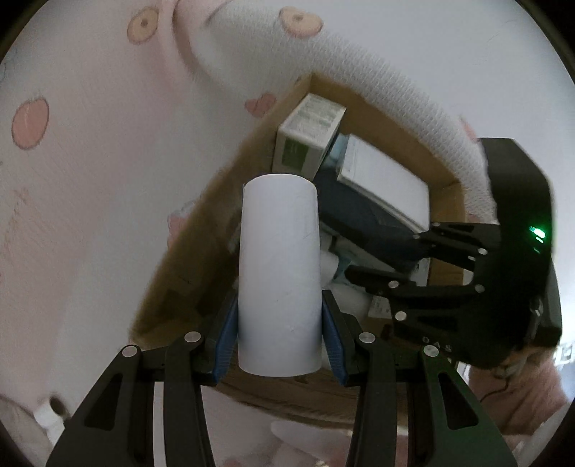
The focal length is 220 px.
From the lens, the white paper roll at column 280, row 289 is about 10 cm away.
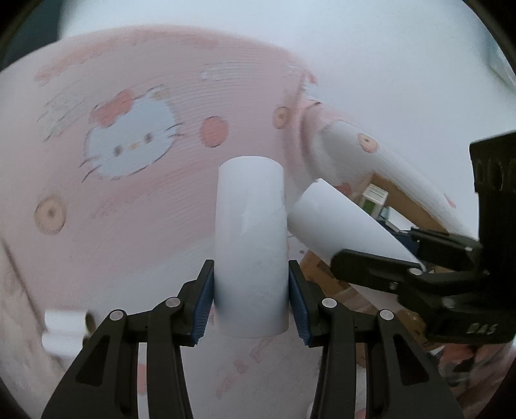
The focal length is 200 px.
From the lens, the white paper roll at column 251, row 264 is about 10 cm away.
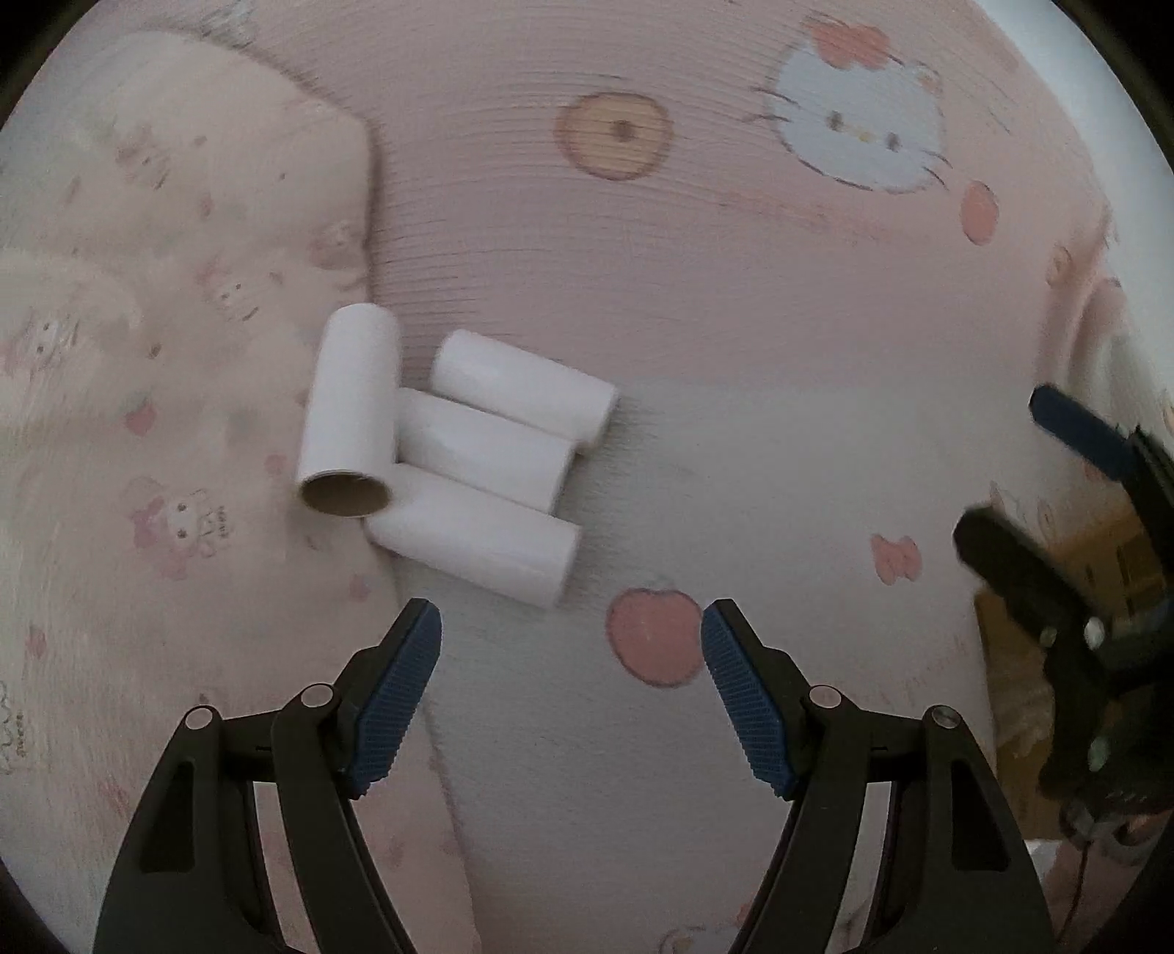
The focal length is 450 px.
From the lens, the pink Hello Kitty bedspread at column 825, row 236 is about 24 cm away.
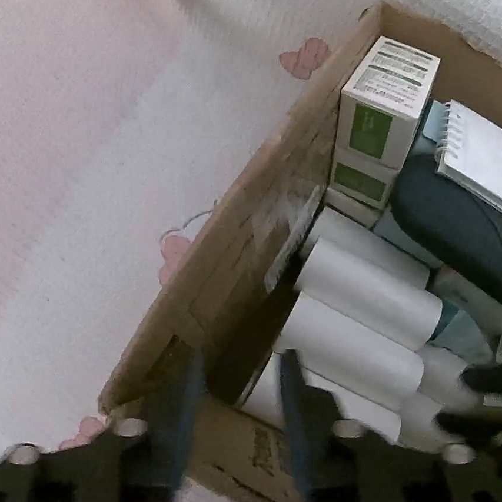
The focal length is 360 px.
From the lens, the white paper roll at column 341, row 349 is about 21 cm away.
